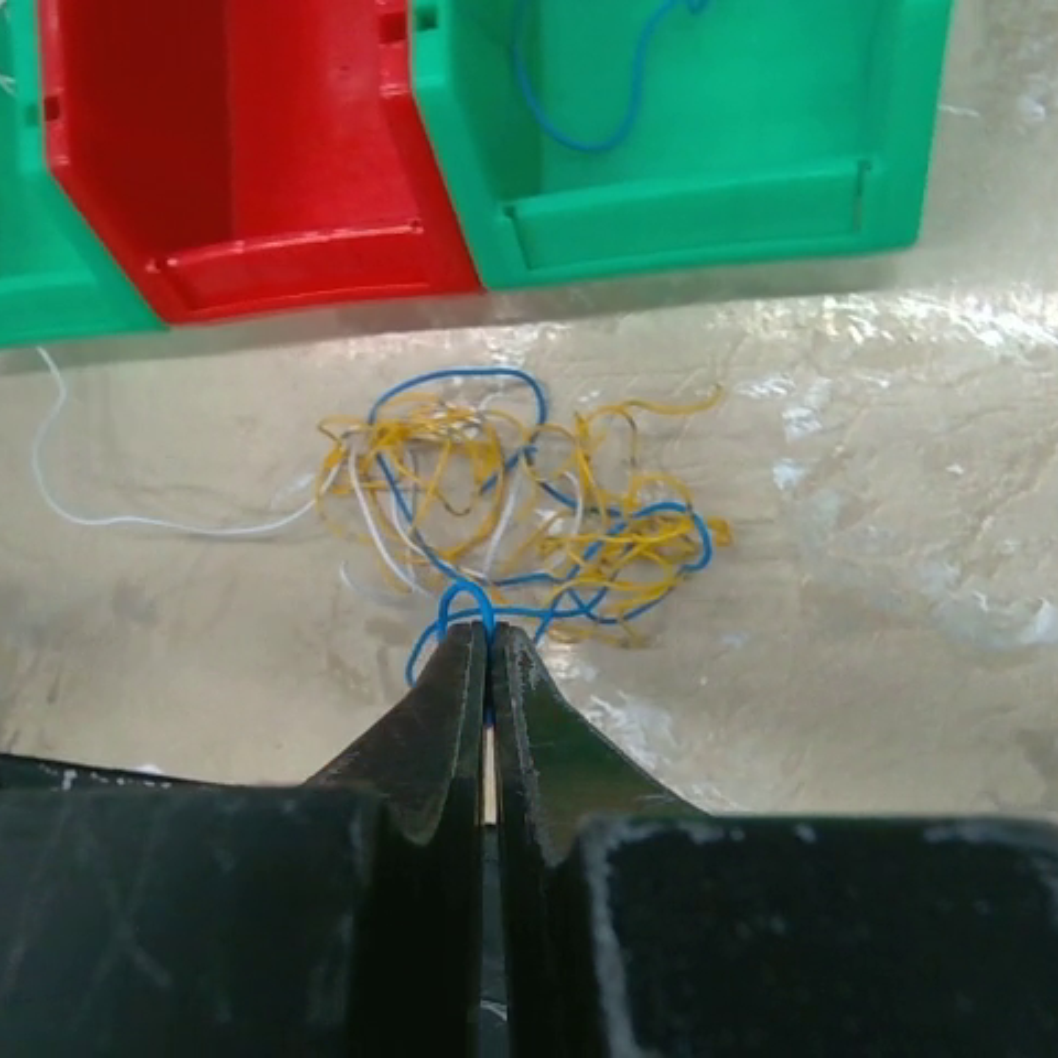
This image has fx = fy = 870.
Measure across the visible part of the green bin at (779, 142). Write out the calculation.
Physical span ≈ 12.1 cm
Opposite edges: (433, 144), (931, 144)
Span in the image = 931 - 433 = 498 px
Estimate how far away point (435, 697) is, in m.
0.107
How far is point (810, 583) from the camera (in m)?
0.265
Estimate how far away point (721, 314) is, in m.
0.268
